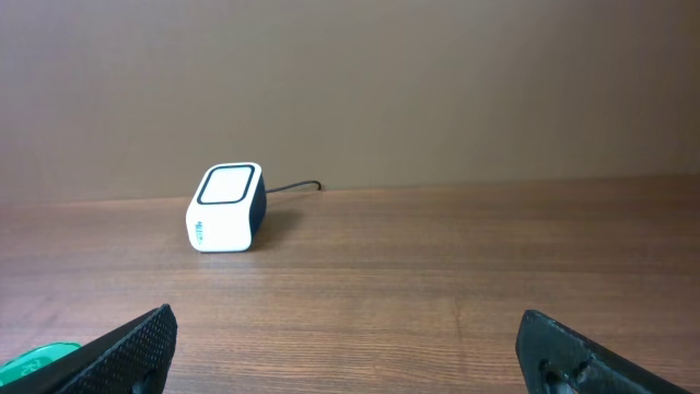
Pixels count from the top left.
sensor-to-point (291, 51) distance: 21.7 inches.
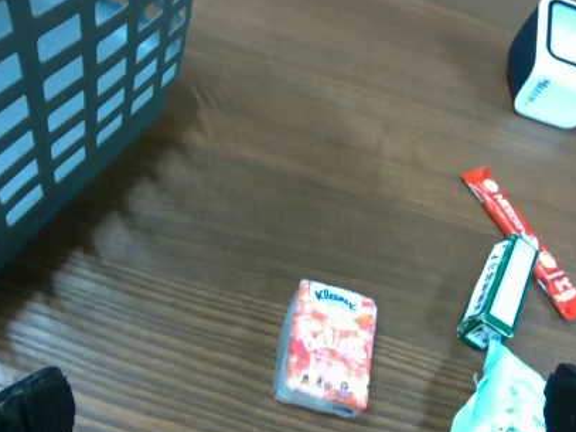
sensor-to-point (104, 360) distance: 10.5 inches.
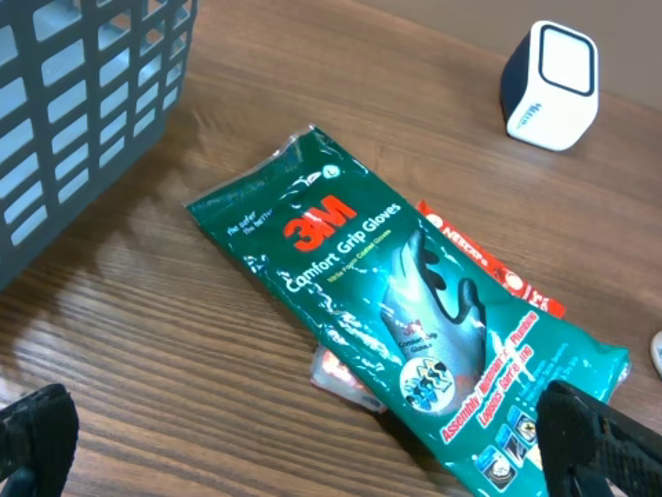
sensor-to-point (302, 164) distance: 14.3 inches.
